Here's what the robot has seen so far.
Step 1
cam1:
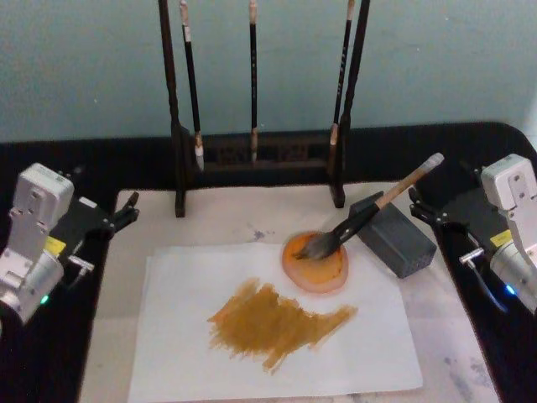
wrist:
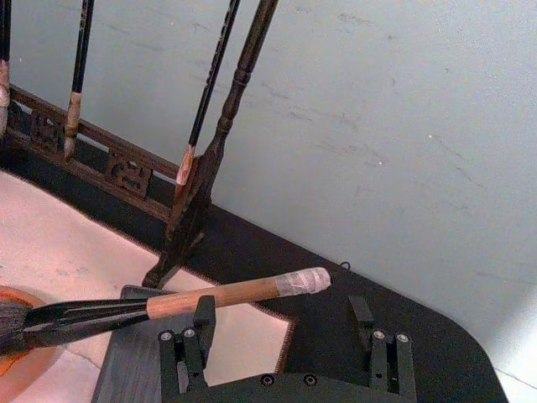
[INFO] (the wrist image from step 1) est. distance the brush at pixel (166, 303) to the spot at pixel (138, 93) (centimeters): 36
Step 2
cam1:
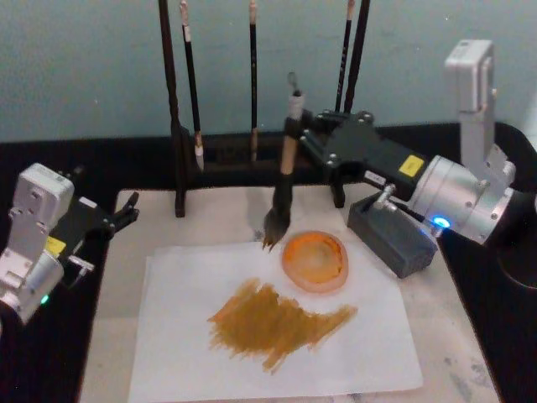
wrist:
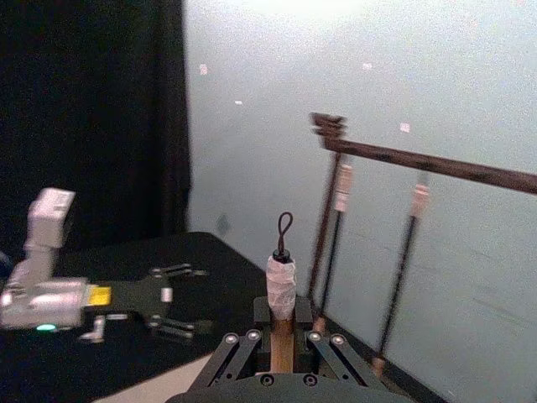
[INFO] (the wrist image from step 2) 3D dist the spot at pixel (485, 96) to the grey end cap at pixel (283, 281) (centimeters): 38
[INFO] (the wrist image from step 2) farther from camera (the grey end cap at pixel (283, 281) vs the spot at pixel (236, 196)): spot at pixel (236, 196)
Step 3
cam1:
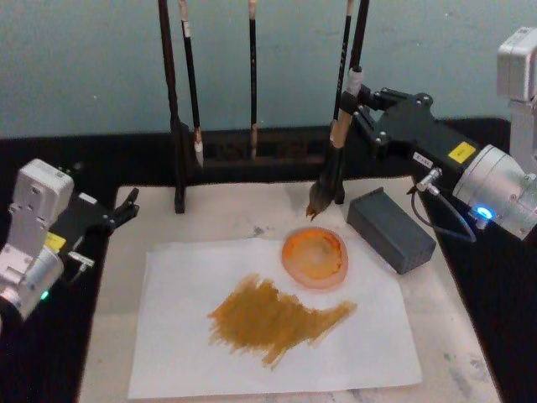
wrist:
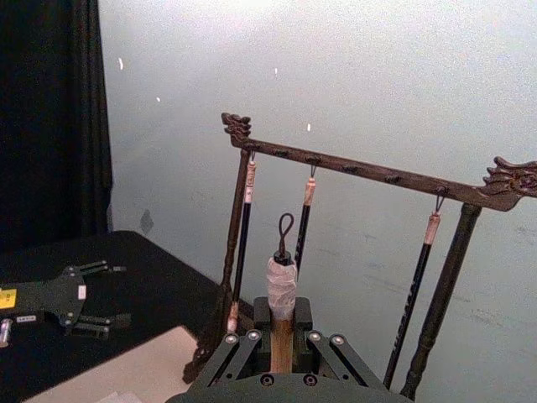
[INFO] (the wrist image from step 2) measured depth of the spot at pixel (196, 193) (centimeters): 100
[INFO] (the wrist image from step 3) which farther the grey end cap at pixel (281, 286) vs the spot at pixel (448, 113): spot at pixel (448, 113)
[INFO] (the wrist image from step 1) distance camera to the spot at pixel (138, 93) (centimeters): 46
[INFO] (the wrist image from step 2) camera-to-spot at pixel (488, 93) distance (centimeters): 38
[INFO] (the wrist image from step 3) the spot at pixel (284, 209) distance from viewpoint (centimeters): 57
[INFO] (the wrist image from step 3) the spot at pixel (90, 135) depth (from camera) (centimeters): 92
